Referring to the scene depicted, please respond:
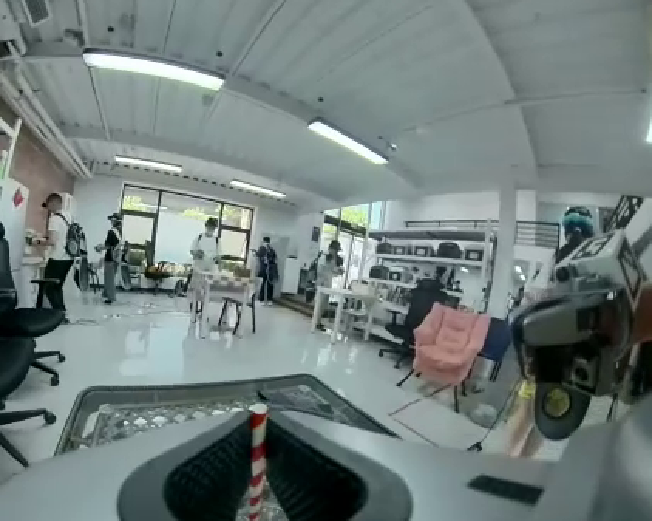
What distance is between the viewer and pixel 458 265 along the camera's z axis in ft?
10.375

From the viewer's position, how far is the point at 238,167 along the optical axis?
380.6 cm

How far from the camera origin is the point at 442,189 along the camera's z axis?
399.8 cm

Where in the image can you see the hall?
(56, 237)

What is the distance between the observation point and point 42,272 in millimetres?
1485

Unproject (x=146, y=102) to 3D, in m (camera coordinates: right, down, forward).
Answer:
(-2.014, -2.075, 2.098)

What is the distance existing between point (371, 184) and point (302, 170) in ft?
4.420

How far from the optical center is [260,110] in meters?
2.566

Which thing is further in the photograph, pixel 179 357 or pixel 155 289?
pixel 155 289

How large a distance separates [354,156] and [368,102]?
3.891 ft

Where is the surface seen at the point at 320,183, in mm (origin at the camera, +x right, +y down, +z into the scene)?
(-74, -1569, 4791)

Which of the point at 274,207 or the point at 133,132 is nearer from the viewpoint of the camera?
the point at 133,132

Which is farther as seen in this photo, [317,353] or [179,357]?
[317,353]

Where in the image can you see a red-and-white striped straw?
(257,469)

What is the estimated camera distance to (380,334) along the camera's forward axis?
3682 mm

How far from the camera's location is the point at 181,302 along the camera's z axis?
3.736 metres

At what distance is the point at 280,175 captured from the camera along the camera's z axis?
4378 mm

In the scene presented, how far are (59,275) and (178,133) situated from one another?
2.608 m

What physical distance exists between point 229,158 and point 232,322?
2765 millimetres
